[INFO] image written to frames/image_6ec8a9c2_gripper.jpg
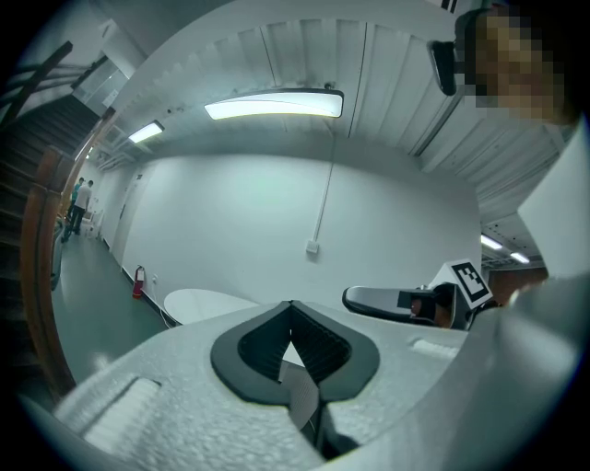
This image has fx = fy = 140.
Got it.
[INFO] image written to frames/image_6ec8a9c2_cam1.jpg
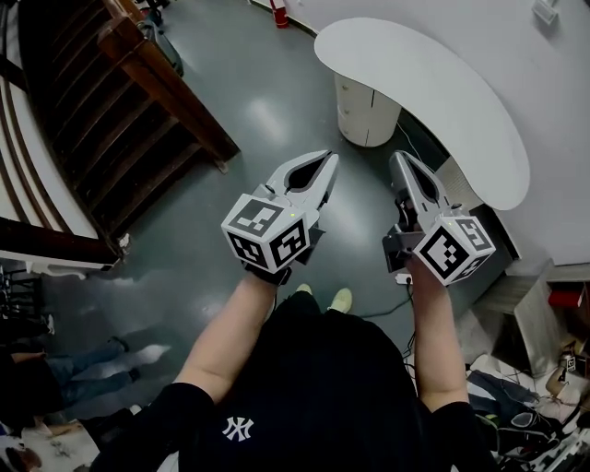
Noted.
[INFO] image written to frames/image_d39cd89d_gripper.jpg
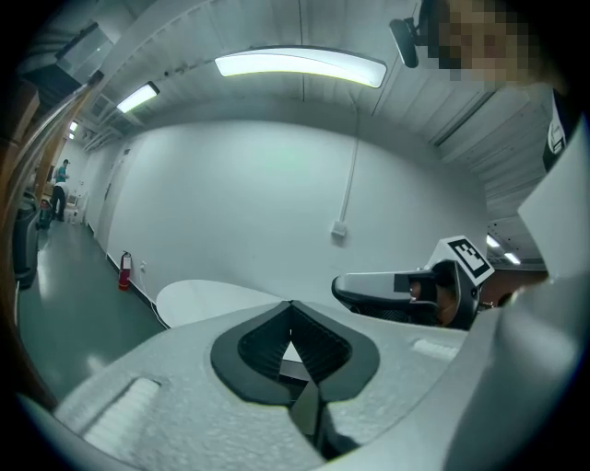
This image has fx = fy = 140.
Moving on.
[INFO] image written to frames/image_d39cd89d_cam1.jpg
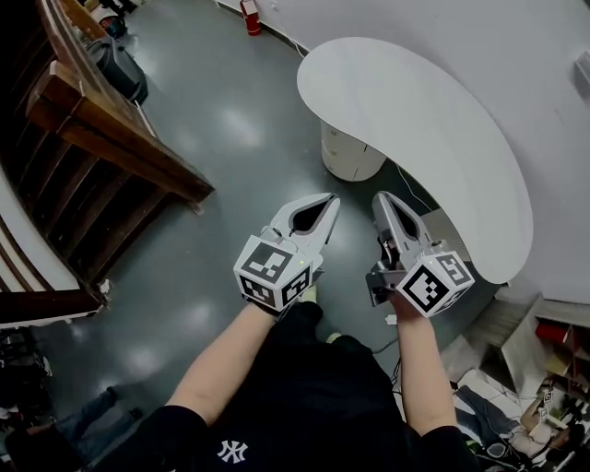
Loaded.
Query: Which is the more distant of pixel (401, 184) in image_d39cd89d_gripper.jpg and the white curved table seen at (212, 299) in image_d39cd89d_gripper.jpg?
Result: pixel (401, 184) in image_d39cd89d_gripper.jpg
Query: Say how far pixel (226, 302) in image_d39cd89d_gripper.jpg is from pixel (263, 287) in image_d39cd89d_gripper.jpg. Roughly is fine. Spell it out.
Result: thirty-five centimetres
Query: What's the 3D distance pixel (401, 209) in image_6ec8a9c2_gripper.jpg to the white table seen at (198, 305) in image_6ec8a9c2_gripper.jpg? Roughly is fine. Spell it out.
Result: one hundred eighty-five centimetres
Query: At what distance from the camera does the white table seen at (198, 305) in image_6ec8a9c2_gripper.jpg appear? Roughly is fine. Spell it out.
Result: seventy-six centimetres
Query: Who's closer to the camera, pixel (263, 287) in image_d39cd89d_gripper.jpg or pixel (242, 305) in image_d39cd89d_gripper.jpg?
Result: pixel (242, 305) in image_d39cd89d_gripper.jpg
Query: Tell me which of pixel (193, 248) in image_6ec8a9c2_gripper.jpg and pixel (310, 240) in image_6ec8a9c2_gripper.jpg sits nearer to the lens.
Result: pixel (310, 240) in image_6ec8a9c2_gripper.jpg
